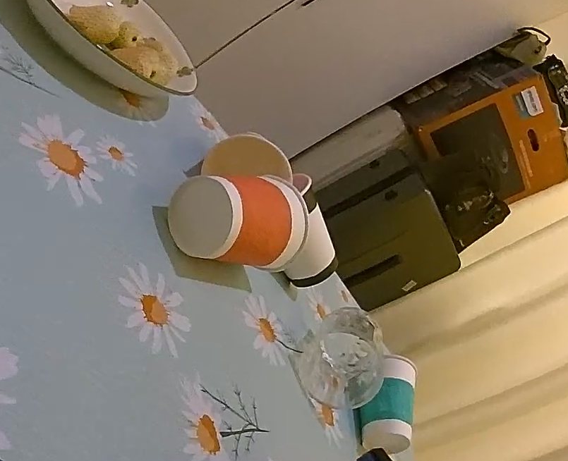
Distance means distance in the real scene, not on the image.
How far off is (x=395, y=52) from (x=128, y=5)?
132.4 centimetres

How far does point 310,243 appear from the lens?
40.5 cm

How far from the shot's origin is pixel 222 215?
269 millimetres

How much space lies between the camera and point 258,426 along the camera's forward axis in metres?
0.265

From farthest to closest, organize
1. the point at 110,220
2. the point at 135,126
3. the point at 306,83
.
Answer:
the point at 306,83 → the point at 135,126 → the point at 110,220

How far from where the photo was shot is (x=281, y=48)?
1.499 m

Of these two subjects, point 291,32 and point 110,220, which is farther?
point 291,32

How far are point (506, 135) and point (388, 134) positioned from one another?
434 mm

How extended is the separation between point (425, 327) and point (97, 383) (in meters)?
1.353

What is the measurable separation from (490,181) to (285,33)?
32.97 inches

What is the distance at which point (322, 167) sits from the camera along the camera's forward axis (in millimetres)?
1631

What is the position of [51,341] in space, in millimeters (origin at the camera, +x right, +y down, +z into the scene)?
(-96, 44, 158)

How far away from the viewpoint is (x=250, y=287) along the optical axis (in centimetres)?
35.9

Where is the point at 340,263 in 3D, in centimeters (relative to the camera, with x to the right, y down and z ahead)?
(18.1, 10.2, 138.8)

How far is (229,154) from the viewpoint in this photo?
0.357m

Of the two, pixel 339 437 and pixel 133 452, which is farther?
pixel 339 437

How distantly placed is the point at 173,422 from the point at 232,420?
5.6cm

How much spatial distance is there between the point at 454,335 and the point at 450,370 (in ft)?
0.407

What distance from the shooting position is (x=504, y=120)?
134.0 cm

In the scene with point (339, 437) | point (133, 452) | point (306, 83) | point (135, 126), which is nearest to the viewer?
point (133, 452)

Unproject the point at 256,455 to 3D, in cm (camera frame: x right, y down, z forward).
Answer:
(-1.3, 14.0, 24.8)

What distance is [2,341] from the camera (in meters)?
0.136

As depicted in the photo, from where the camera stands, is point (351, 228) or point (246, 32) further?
point (246, 32)
